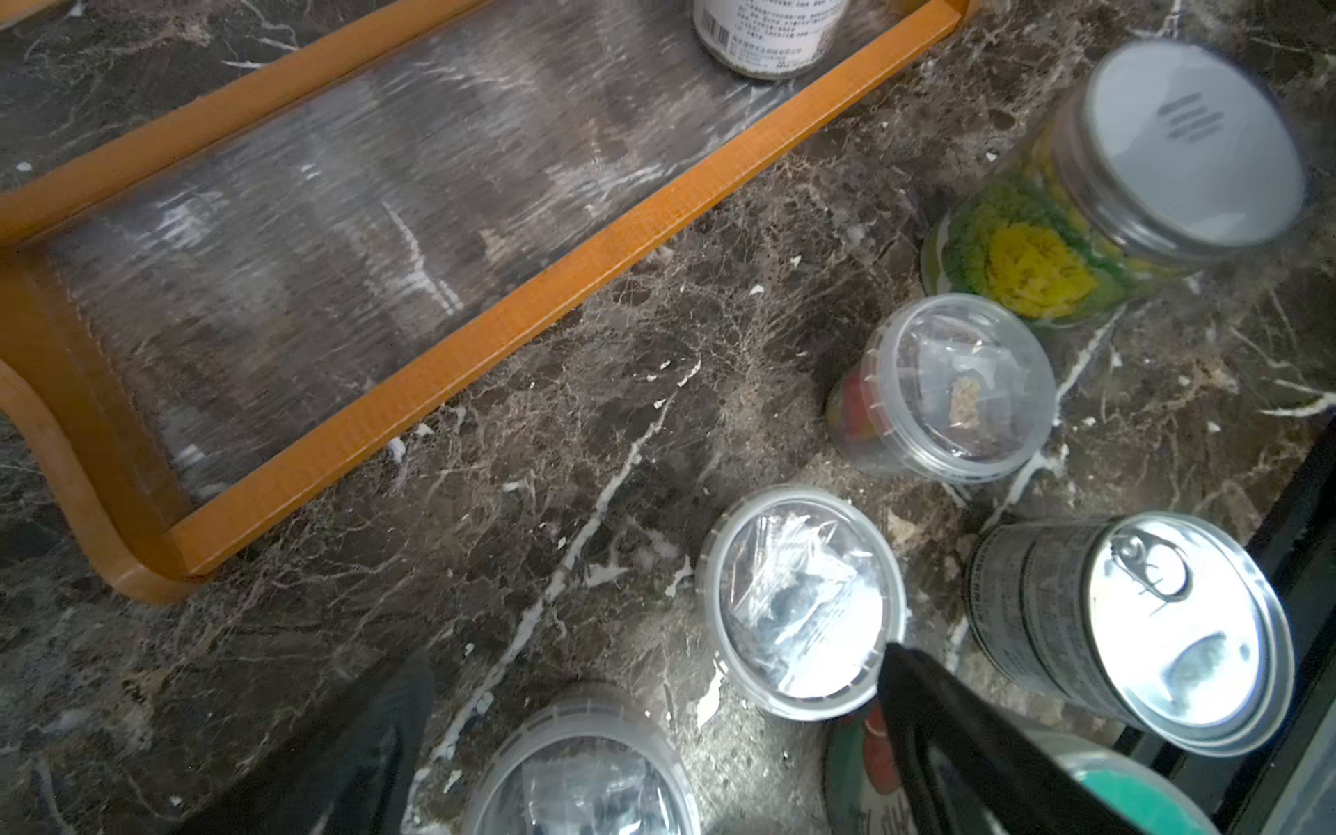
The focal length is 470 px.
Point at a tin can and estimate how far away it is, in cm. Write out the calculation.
Location: (1129, 616)
Edges: (1099, 713), (1176, 514)
Apparent size = √((1176 − 1099)² + (713 − 514)²) = 213 px
Real size ≈ 7.4 cm
Depth = focal length × real size ÷ apparent size = 470 × 7.4 ÷ 213 = 16.3 cm
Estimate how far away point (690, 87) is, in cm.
27.9
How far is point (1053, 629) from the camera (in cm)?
17.6
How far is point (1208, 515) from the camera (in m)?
0.24
